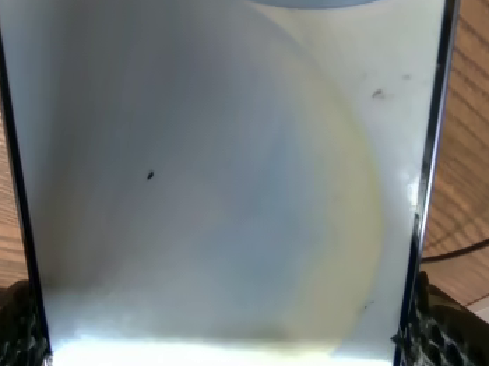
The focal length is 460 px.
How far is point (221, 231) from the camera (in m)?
0.08
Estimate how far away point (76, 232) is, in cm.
8.1
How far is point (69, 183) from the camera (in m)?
0.08
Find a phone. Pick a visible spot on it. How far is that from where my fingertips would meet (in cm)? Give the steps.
Where the fingertips would meet: pixel (227, 305), depth ~ 9.5 cm
Phone: pixel (222, 23), depth ~ 7.2 cm
Forward = object depth - fingertip depth = 7.2 - 9.5 = -2.3 cm
Right of the fingertips ~ 0.0 cm
Down from the fingertips ~ -5.3 cm
Total distance = sqrt(forward**2 + right**2 + down**2) = sqrt((-2.3)**2 + 0.0**2 + (-5.3)**2) = 5.8 cm
